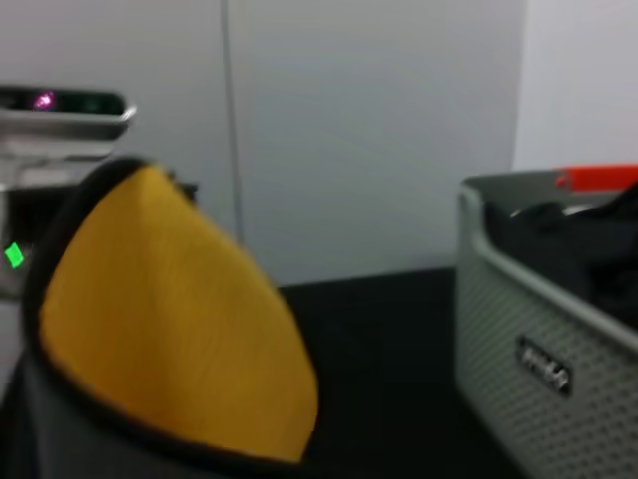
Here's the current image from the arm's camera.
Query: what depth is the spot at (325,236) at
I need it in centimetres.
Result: 79.1 cm
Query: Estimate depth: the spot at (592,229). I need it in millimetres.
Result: 452 mm
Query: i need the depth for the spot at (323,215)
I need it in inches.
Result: 30.8 in
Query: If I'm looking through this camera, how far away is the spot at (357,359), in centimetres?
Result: 58.5 cm
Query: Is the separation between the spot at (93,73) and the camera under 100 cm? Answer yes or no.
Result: yes
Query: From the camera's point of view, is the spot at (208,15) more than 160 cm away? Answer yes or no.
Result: no
